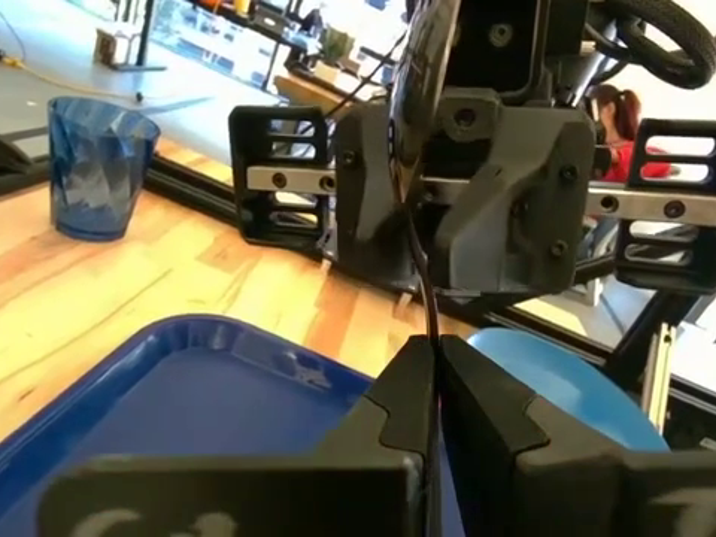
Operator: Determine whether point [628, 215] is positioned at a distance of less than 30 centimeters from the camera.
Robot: Yes.
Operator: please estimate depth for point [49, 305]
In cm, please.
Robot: Around 38.4 centimeters.
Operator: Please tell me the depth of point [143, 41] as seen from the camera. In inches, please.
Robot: Around 154.6 inches.
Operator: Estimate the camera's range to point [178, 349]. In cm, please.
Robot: Around 38.6 centimeters.
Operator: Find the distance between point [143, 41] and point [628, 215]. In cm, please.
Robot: Around 452.8 centimeters.
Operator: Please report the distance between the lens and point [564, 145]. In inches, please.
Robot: Around 5.6 inches.
